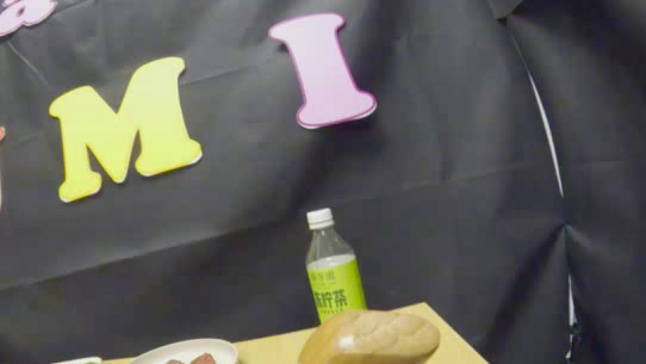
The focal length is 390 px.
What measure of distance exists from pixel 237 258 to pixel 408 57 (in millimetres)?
603

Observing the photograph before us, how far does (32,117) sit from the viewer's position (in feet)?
2.351

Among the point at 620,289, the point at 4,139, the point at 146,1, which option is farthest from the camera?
the point at 146,1

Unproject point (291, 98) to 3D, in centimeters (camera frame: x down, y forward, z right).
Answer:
(-19.8, 77.8, -6.2)

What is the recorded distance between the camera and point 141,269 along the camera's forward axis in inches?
28.08

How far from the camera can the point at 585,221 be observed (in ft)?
2.229

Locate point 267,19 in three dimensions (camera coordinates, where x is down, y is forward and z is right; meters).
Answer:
(-0.434, 0.813, -0.119)

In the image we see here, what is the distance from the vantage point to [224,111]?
0.784 metres

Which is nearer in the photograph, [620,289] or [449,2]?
[620,289]

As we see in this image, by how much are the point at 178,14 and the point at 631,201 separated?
3.487 feet

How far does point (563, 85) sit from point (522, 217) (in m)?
0.340

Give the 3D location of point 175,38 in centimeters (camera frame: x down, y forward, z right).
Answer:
(-40.0, 80.3, -33.2)

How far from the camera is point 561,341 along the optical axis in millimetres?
739

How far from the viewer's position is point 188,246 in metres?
0.732

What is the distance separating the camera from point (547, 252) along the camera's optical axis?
0.747 metres

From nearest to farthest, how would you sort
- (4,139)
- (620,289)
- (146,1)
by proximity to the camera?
(620,289), (4,139), (146,1)

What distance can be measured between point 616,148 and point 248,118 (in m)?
0.732

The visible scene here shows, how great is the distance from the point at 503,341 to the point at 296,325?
48.2cm

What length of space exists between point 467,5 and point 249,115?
596 mm

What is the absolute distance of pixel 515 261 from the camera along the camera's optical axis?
2.442 feet

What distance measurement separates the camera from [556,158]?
74.4 cm

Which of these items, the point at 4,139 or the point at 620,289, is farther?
the point at 4,139
